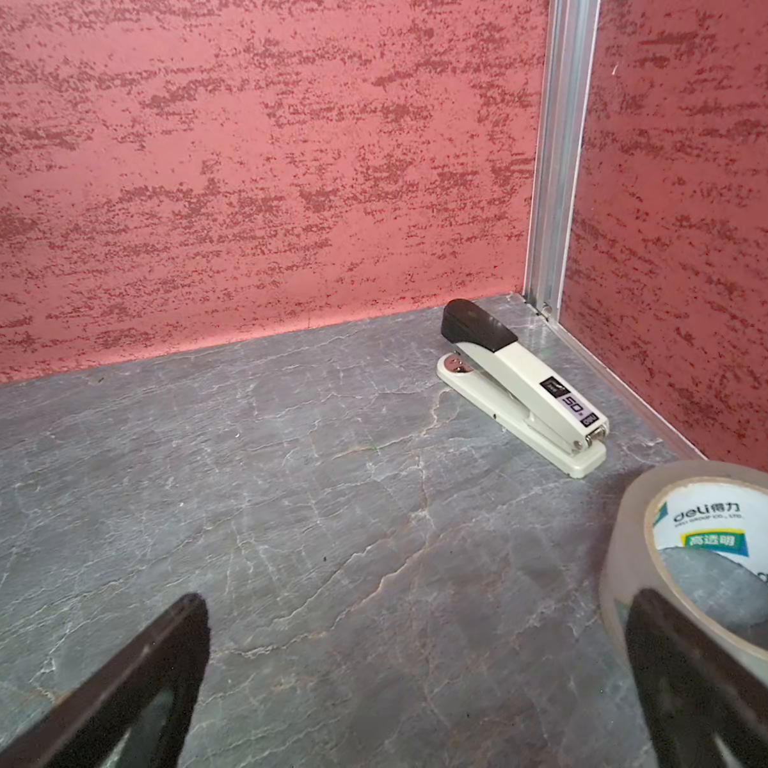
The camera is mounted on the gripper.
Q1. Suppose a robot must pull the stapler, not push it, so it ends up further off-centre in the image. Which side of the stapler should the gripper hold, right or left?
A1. Right

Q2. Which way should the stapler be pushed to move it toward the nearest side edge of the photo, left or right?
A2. Right

